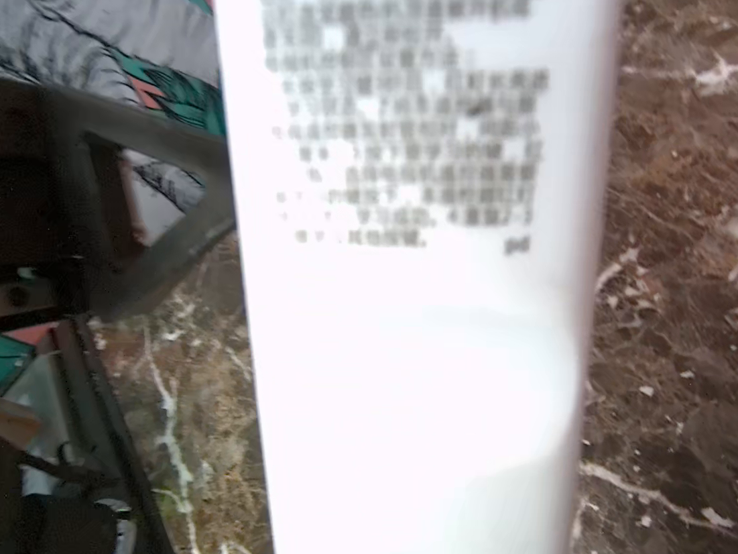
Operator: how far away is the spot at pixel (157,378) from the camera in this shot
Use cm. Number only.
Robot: 42.5
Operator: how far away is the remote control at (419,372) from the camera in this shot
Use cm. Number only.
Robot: 5.7
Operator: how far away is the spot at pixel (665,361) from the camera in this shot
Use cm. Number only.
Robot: 21.6
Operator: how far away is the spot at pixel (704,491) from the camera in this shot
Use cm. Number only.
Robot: 18.1
